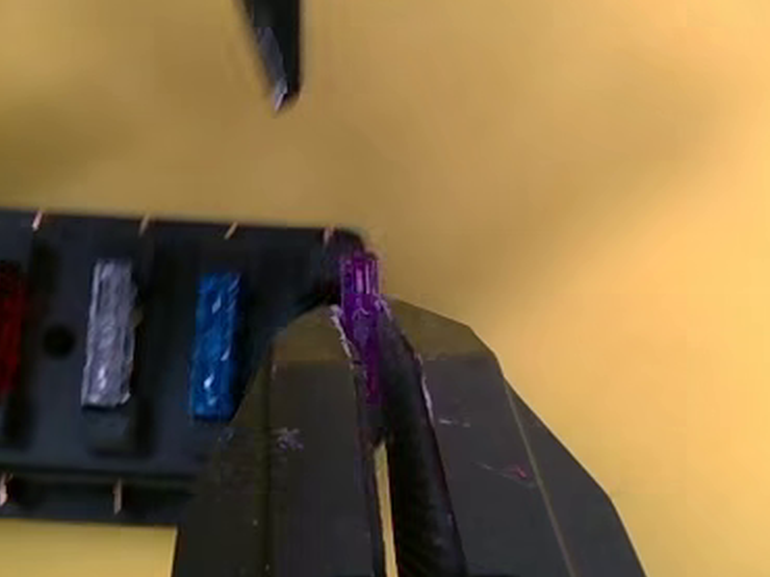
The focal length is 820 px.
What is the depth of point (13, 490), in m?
0.134
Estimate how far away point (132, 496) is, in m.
0.135
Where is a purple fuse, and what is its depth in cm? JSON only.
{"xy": [363, 303], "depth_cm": 10.3}
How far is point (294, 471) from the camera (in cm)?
6.6
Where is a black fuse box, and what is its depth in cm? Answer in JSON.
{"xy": [30, 453], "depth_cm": 12.6}
